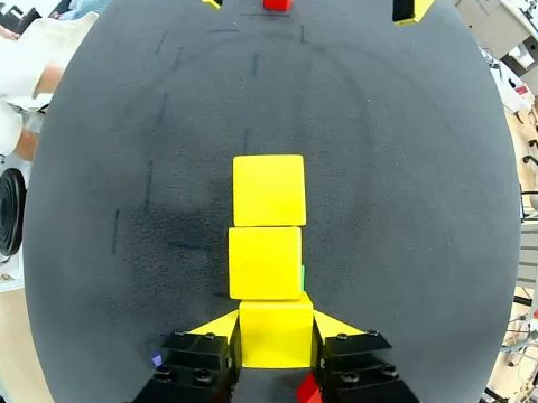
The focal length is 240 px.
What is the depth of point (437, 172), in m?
0.195
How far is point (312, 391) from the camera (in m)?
0.158
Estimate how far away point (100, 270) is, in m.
0.180
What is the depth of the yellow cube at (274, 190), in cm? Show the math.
Real size ≈ 3.0 cm
Endpoints: (233, 191), (303, 190)
Size in pixels = √((303 - 233)² + (191 - 190)²) = 70 px
Distance = focal length × real size / size in pixels = 240 × 3.0 / 70 = 10.3 cm
